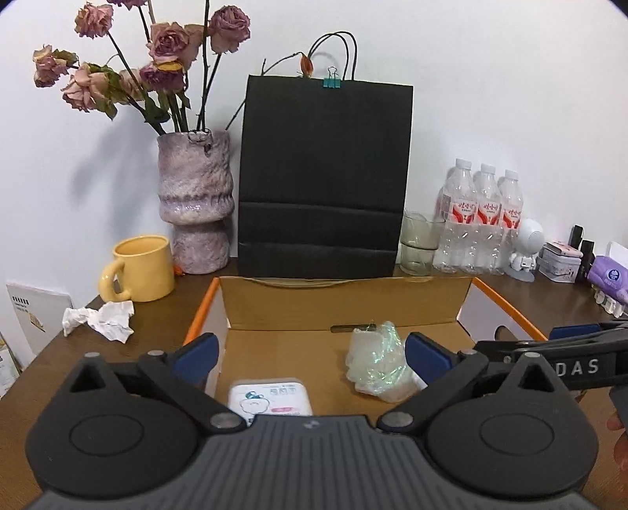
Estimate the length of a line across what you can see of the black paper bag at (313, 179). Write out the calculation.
Physical size ≈ 25.1 cm
Edge pixels: (239, 175), (406, 184)
Apparent size = √((406 − 239)² + (184 − 175)²) = 167 px
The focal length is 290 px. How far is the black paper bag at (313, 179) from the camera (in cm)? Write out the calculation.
Distance = focal length × physical size / apparent size = 290 × 25.1 / 167 = 43.6 cm
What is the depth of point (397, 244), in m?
0.454
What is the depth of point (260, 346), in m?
0.321
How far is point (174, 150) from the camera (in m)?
0.389
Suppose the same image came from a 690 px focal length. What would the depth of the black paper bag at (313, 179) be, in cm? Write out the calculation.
Distance = focal length × physical size / apparent size = 690 × 25.1 / 167 = 103.7 cm
